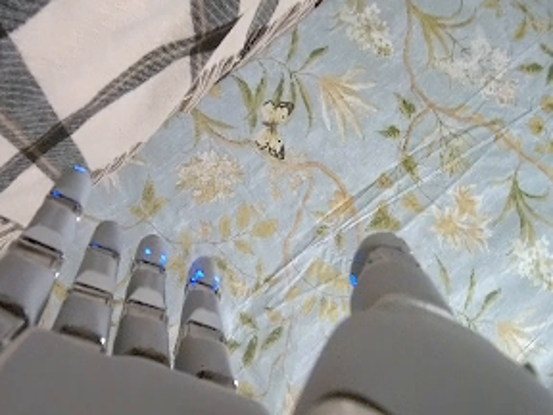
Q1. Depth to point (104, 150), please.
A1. 44.4 centimeters

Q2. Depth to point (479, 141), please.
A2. 78.0 centimeters

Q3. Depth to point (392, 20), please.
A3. 76.8 centimeters

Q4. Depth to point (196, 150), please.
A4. 59.3 centimeters

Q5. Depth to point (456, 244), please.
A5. 72.2 centimeters

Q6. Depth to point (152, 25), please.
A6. 30.3 centimeters

